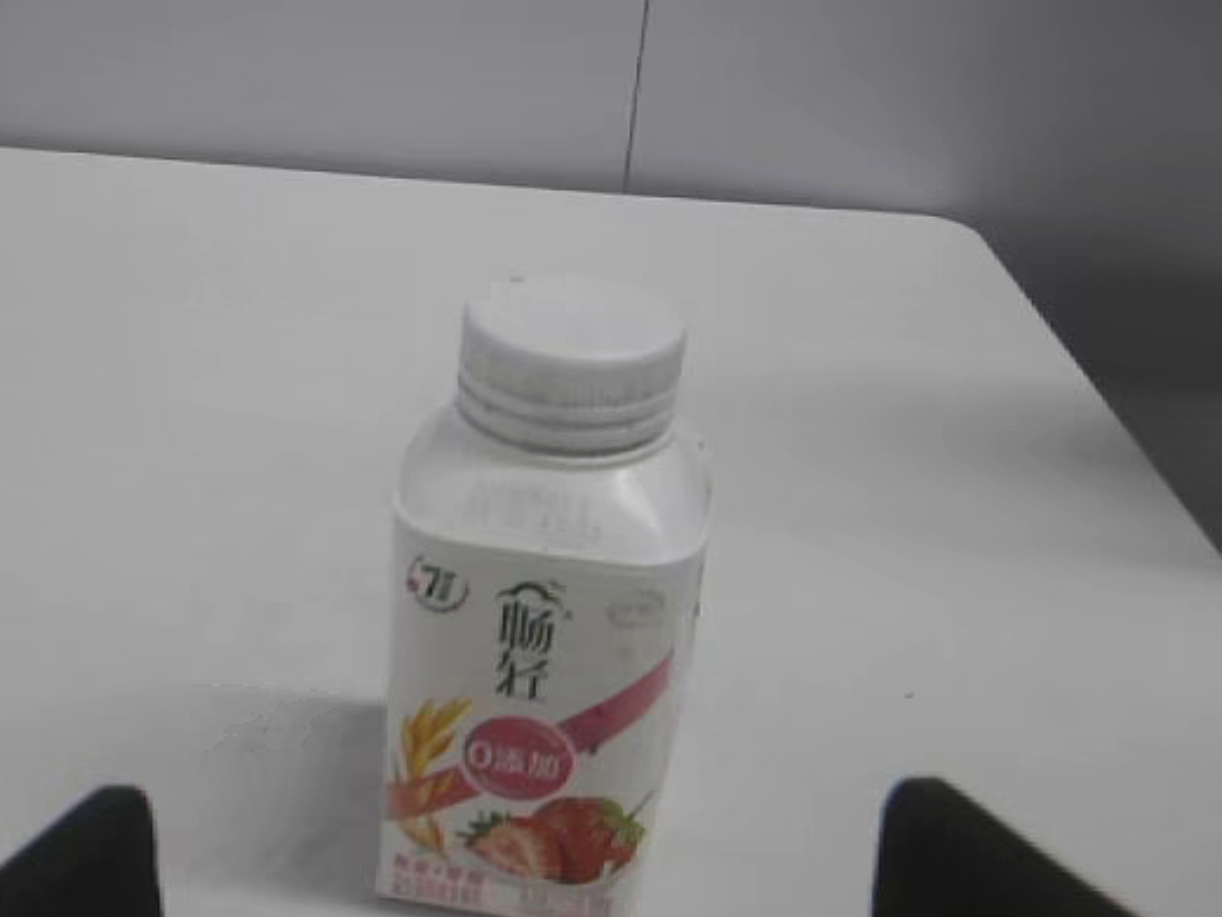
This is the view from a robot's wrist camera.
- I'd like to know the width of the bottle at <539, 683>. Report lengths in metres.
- I'd say 0.056 metres.
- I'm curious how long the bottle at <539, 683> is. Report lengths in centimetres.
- It measures roughly 12.8 centimetres.
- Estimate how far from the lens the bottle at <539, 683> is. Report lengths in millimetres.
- 207 millimetres, roughly.
